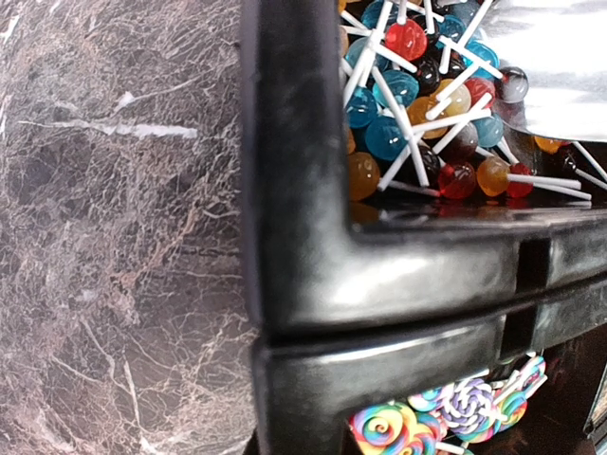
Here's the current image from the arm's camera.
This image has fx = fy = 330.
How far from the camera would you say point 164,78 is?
approx. 12.8 centimeters

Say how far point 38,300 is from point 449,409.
approx. 22.1 centimeters

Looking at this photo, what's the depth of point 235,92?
approx. 12.8 centimeters

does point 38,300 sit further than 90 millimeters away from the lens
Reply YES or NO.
YES

